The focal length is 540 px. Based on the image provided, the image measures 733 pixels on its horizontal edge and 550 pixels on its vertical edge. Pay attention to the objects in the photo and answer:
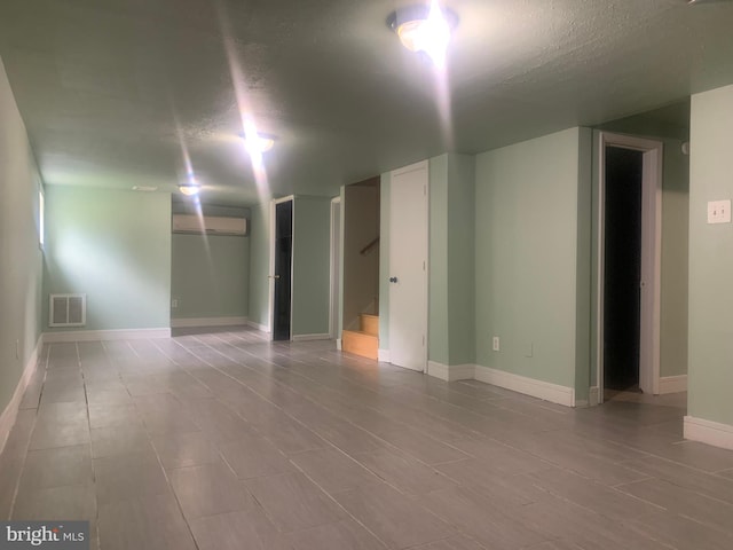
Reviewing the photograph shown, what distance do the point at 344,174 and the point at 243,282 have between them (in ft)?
14.2

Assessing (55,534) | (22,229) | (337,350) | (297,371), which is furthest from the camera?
(337,350)

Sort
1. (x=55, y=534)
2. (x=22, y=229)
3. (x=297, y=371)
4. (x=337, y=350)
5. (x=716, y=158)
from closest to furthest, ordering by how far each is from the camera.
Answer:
(x=55, y=534), (x=716, y=158), (x=22, y=229), (x=297, y=371), (x=337, y=350)

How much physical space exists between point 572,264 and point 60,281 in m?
6.39

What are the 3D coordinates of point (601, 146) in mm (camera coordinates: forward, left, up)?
(4004, -1746, 956)

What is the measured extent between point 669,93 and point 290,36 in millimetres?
2201

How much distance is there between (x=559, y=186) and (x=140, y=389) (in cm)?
367

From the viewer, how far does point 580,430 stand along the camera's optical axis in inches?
132

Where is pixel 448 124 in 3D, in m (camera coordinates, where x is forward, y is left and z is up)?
(3.88, -0.59, 1.08)

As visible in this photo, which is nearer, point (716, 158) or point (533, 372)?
point (716, 158)

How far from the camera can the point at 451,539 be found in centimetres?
195

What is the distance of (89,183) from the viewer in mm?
6945

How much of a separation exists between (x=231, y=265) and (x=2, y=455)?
22.8ft

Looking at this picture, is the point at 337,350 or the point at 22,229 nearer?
the point at 22,229

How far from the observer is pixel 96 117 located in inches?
149

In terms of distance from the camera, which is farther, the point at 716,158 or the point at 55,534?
the point at 716,158

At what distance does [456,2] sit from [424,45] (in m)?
0.23

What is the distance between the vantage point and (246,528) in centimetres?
201

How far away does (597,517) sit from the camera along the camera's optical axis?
7.02 feet

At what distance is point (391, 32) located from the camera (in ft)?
7.76

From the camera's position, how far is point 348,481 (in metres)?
2.48

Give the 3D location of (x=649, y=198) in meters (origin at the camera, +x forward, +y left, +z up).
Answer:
(4.34, -2.28, 0.61)

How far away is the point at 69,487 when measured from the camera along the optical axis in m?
2.39
